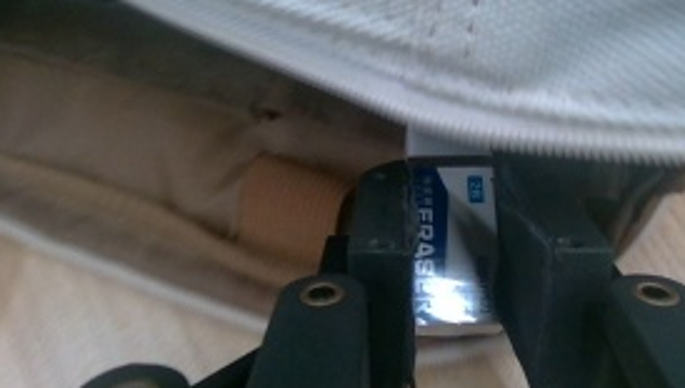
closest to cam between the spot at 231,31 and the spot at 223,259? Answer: spot at 231,31
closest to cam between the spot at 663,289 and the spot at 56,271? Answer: spot at 663,289
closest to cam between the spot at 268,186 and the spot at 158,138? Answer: spot at 268,186
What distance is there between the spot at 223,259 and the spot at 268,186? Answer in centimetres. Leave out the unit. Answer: 2.2
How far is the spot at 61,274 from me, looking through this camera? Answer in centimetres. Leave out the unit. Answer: 14.9
